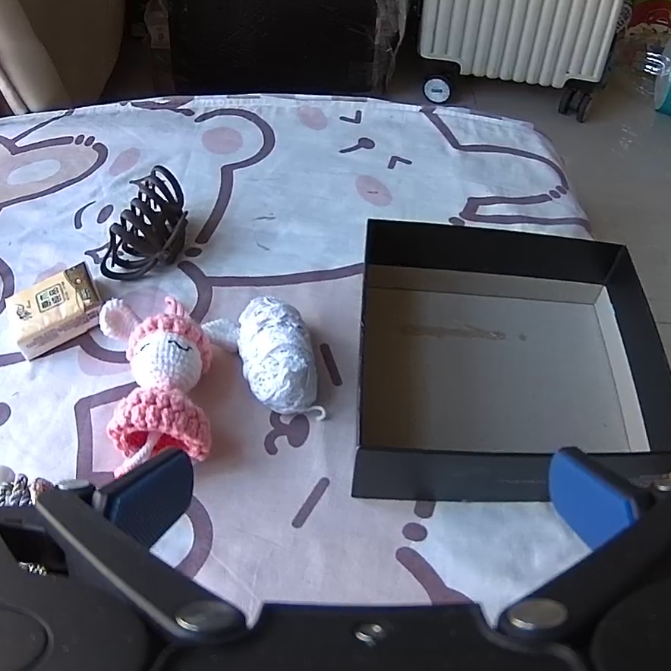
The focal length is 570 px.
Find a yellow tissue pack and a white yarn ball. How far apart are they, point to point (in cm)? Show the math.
Yellow tissue pack: at (54, 309), depth ≈ 37.4 cm
White yarn ball: at (279, 354), depth ≈ 35.0 cm
Offset in the image plane ≈ 18.3 cm
Depth offset = 37.4 − 35.0 = 2.4 cm
Distance = √(offset in the image plane² + depth offset²) = √(18.3² + 2.4²) = 18.5 cm
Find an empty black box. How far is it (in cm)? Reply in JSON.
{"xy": [631, 303], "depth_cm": 38.5}
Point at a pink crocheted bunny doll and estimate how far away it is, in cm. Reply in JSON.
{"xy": [168, 386], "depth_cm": 33.1}
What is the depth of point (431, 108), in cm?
60.6
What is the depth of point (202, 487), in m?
0.33
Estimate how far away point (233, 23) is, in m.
0.81
